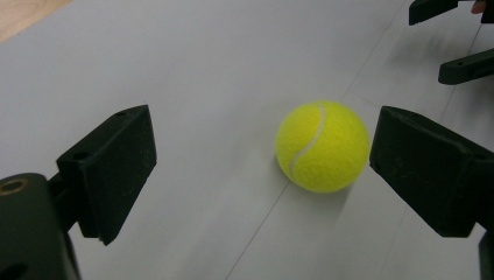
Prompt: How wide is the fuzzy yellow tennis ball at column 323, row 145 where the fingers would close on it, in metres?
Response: I'd put it at 0.06 metres.

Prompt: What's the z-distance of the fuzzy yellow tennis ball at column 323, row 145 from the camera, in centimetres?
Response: The fuzzy yellow tennis ball at column 323, row 145 sits about 16 centimetres away.

